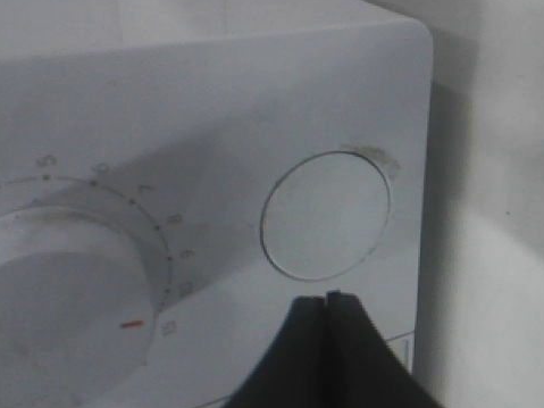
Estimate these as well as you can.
As seen in the photo, which lies farther from the camera: the round flat button near 325,215 or the timer knob near 51,315?
[A] the timer knob
[B] the round flat button
B
how wide the round flat button near 325,215 is?
[A] 2.8 inches
[B] 1.4 inches
B
Distance, the round flat button near 325,215 to the timer knob near 51,315?
[A] 0.4 inches
[B] 2.5 inches
[C] 0.7 inches
[D] 1.3 inches
B
